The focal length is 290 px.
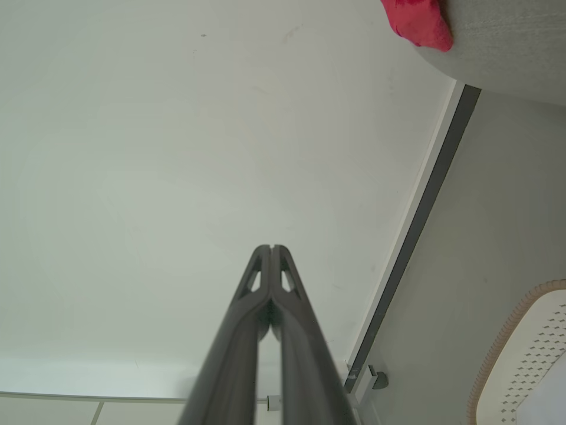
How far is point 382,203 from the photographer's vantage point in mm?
766

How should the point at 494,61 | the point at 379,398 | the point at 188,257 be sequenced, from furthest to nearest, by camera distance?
the point at 379,398, the point at 188,257, the point at 494,61

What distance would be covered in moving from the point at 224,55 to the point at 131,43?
0.171 metres

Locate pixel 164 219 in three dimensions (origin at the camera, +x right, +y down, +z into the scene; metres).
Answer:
(-0.299, 0.018, 0.722)

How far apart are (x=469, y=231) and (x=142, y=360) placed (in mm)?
1073

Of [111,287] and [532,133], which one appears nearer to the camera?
[532,133]

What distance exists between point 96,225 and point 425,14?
76.9 centimetres

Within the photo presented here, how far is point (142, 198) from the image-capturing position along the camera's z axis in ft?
2.267

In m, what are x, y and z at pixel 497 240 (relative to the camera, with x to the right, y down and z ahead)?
(0.425, 0.055, 0.575)

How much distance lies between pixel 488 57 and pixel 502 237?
1.420ft

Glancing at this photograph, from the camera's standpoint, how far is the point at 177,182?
68.2 centimetres

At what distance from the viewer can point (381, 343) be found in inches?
37.92

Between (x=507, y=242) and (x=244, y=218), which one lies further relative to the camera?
(x=244, y=218)

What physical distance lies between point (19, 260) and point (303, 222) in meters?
0.766

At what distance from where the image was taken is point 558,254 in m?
0.455

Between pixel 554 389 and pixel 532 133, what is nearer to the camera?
pixel 554 389

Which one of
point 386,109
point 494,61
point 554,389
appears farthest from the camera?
point 386,109

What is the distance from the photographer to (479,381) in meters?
0.413

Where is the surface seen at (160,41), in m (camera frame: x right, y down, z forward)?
(-0.229, -0.320, 0.552)

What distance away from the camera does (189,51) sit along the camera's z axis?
56.6cm

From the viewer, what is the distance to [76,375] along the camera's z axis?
960mm

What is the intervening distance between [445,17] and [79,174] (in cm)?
72.2

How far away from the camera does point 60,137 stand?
23.89 inches
